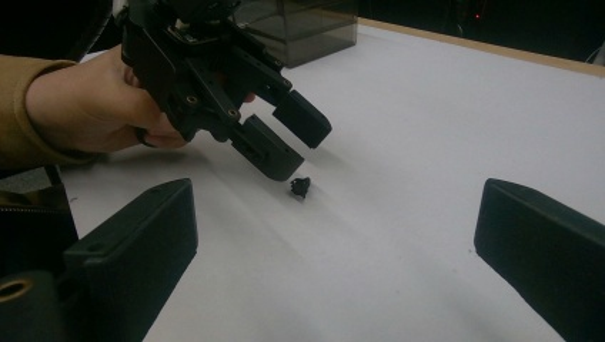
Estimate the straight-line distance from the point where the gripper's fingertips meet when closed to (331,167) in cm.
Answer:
14.3

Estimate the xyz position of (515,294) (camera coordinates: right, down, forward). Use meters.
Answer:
(0.112, 0.065, 0.161)

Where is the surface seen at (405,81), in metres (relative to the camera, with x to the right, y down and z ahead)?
(0.126, -0.108, 0.375)

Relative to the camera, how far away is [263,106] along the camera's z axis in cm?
34.5

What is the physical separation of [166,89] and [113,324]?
0.469 feet

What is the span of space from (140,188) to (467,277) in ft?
0.784

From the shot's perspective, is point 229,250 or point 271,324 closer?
point 271,324

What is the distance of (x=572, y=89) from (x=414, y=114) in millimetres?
182

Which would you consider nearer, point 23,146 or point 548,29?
point 23,146

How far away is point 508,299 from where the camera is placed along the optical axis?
15.9cm

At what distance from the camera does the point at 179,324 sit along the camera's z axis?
0.160 meters

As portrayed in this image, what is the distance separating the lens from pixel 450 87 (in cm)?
35.4

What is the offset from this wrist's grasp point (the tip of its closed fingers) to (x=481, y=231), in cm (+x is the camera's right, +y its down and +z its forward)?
(4.4, 1.1, -2.2)

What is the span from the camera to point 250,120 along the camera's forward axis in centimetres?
17.8

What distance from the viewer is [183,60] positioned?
6.90 inches

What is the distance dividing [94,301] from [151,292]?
0.014 meters

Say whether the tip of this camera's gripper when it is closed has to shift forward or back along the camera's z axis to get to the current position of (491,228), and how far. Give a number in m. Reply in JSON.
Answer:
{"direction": "back", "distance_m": 0.025}

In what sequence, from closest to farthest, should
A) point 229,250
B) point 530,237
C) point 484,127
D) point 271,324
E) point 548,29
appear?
point 530,237
point 271,324
point 229,250
point 484,127
point 548,29

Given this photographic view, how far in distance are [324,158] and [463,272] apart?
13.4cm

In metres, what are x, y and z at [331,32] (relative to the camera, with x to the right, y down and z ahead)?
(0.043, -0.199, 0.443)

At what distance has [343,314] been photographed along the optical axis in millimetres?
159

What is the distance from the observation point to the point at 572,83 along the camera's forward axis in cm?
34.3

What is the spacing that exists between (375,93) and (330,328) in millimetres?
271

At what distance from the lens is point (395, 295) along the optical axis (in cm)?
16.5

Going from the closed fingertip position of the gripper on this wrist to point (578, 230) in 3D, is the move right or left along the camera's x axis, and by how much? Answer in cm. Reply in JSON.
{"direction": "right", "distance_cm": 5.0}

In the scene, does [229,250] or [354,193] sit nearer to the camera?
[229,250]

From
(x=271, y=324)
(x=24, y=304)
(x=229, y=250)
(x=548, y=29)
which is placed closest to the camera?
(x=24, y=304)
